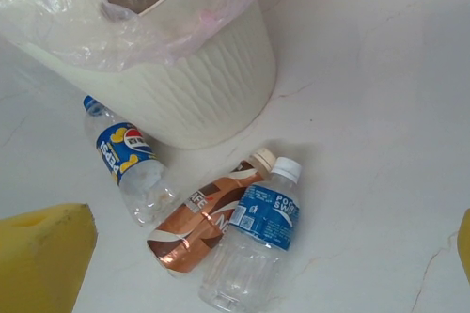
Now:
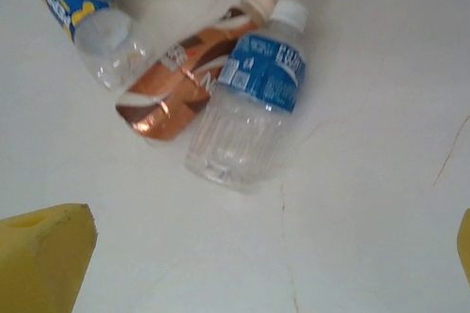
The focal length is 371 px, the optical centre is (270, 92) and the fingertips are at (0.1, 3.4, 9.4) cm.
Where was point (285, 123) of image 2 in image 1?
[282, 259]
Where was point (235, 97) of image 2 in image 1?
[242, 236]
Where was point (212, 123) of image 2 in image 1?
[223, 258]
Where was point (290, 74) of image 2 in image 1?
[286, 218]
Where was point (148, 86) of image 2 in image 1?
[175, 224]
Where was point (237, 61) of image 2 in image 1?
[245, 207]
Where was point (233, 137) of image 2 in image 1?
[239, 271]
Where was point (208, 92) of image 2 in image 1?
[221, 231]
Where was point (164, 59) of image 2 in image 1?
[189, 203]
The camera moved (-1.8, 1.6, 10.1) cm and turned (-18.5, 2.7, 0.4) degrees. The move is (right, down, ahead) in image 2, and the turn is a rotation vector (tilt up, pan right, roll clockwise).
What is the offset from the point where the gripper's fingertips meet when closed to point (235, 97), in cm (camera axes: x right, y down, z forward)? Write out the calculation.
In image 1: (242, 236)
Lens distortion: small, but the shift is too small to rely on once the turn is undone
Depth: about 28.8 cm
Right of the camera = (x - centre x) * depth / focal length = (235 - 270) * 28.8 / 371 = -2.7 cm
Down from the camera = (y - centre y) * depth / focal length = (97 - 92) * 28.8 / 371 = 0.4 cm
Offset = (right, down, depth) - fingertips = (-2.7, 0.4, 28.8) - (0.1, 3.4, 9.4) = (-2.8, -3.0, 19.4) cm
If I closed now, would that point be between the fingertips? no
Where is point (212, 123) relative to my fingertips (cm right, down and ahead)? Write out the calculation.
In image 1: (223, 258)
Lens distortion: small
With the camera's turn undone = (223, 258) rotated by (18.5, -2.7, -0.4) degrees = (210, 129)
Disparity in y = 129 - 123 = 6 px, too small to triangulate
Depth: about 30.3 cm
Right of the camera = (x - centre x) * depth / focal length = (212 - 270) * 30.3 / 371 = -4.7 cm
Down from the camera = (y - centre y) * depth / focal length = (123 - 92) * 30.3 / 371 = 2.5 cm
Offset = (right, down, depth) - fingertips = (-4.7, 2.5, 30.3) - (0.1, 3.4, 9.4) = (-4.8, -0.9, 20.9) cm
If I closed now, would that point be between the fingertips? no
